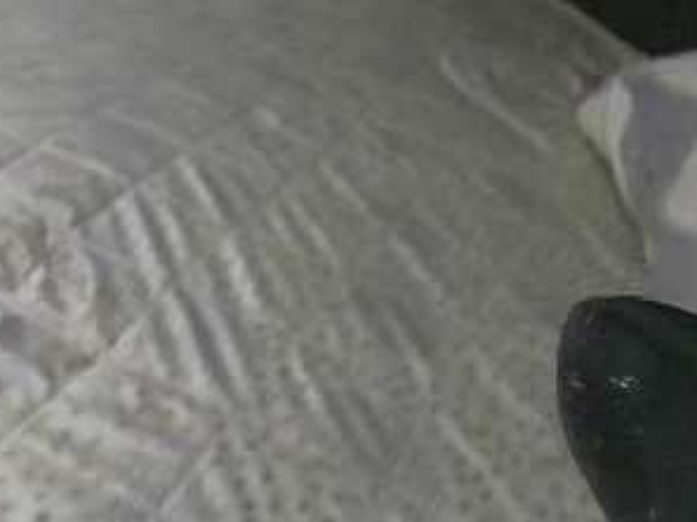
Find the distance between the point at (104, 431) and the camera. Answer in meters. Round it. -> 0.55 m.
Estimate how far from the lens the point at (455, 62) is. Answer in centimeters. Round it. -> 116 cm.
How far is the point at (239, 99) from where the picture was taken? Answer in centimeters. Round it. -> 94 cm.
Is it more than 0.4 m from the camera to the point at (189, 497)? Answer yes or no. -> Yes.
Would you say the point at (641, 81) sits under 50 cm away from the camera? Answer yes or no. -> No.
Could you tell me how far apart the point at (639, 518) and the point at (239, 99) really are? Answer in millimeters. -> 877 mm.
